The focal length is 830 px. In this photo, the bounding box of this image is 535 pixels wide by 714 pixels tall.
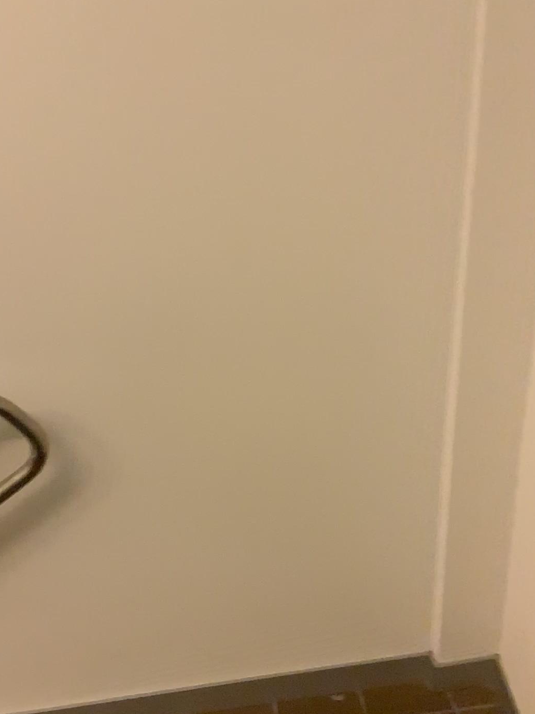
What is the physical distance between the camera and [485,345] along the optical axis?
161 centimetres

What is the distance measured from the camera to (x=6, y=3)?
1275mm

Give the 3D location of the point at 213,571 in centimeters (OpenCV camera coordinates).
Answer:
(-12, 46, 177)

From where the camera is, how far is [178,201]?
143cm

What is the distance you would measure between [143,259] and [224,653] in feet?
3.11

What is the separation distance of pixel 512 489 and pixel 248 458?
56cm

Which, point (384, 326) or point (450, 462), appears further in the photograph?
point (450, 462)

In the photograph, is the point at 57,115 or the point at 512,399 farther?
the point at 512,399

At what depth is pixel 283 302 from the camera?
5.03 ft

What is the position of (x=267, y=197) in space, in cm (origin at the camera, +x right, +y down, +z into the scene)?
(0, -28, 145)

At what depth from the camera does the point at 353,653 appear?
192cm

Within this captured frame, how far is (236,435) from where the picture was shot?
1.64m

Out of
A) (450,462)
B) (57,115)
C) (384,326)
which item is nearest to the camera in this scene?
(57,115)

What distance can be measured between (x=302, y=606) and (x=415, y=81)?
1121mm

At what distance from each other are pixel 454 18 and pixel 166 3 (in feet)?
1.52

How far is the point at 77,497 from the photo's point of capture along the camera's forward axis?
1.65 m

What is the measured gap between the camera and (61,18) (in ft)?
4.24

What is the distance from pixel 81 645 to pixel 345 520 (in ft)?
2.12

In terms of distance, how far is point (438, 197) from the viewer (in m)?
1.50

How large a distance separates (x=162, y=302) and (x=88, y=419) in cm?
28

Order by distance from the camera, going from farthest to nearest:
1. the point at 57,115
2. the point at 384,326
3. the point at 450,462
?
the point at 450,462 → the point at 384,326 → the point at 57,115

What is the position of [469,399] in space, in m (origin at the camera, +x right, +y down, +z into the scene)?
(0.40, 0.09, 1.66)
